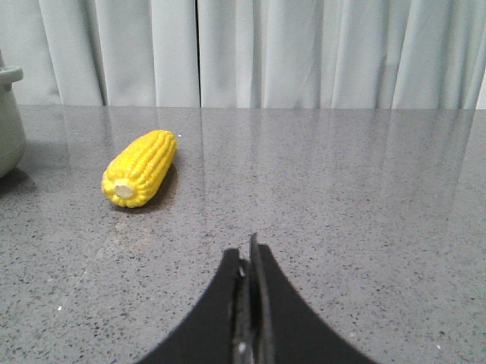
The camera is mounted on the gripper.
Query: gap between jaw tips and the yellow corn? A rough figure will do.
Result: Something like 25cm.
